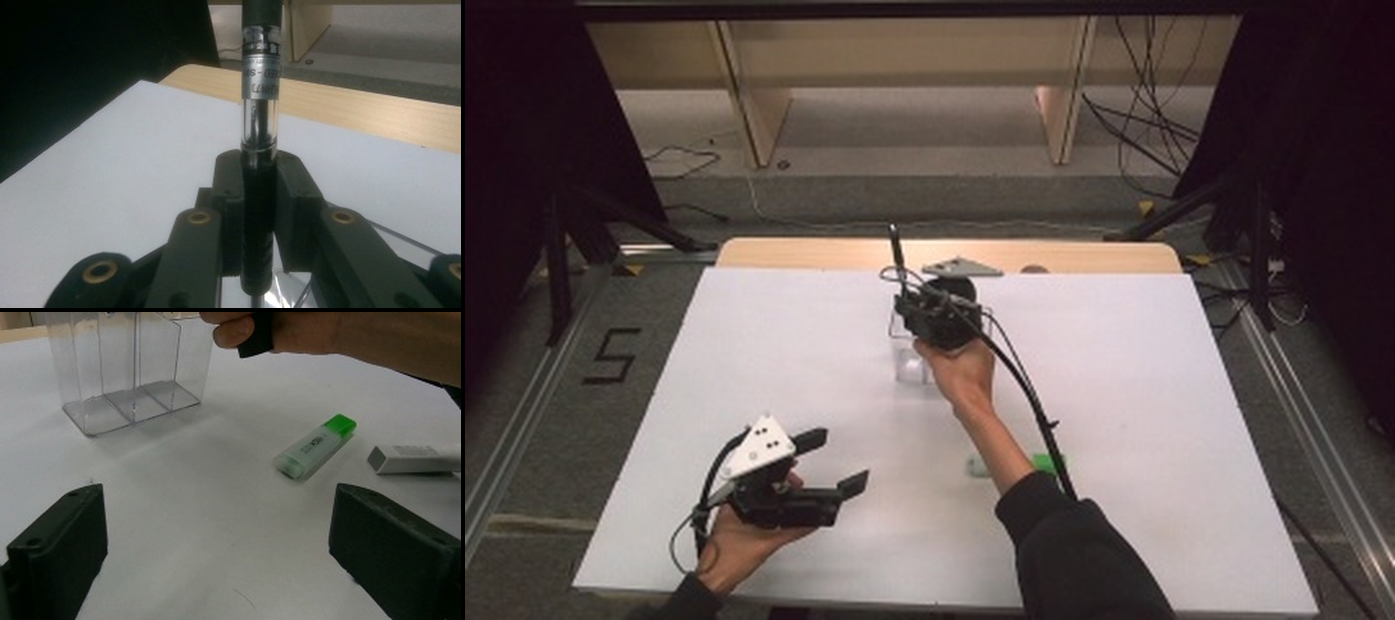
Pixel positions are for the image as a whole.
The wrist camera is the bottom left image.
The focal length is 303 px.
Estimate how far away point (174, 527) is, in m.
0.195
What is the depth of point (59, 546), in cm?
6.8
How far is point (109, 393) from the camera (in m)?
0.232
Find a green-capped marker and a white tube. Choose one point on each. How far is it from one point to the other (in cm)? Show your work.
Green-capped marker: pixel (316, 445), depth ~ 26.2 cm
White tube: pixel (422, 459), depth ~ 25.8 cm
Gap across the image ~ 9.1 cm
Depth gap = 26.2 - 25.8 = 0.4 cm
Total distance = sqrt(gap across the image**2 + depth gap**2) = sqrt(9.1**2 + 0.4**2) = 9.1 cm
